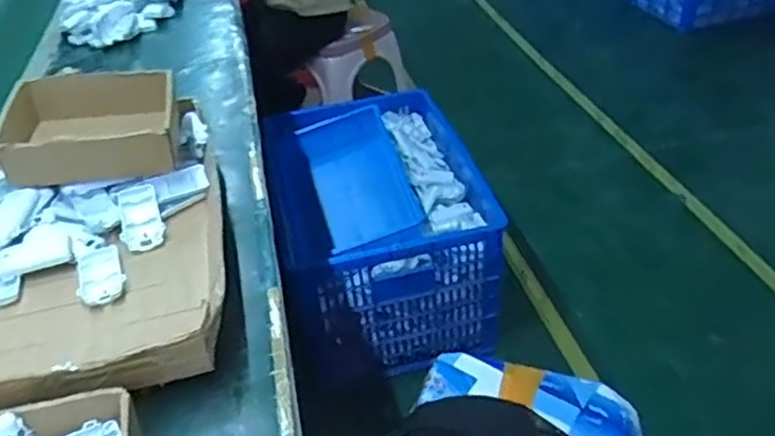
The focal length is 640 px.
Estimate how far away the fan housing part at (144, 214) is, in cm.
82.0
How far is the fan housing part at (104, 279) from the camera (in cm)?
76.6
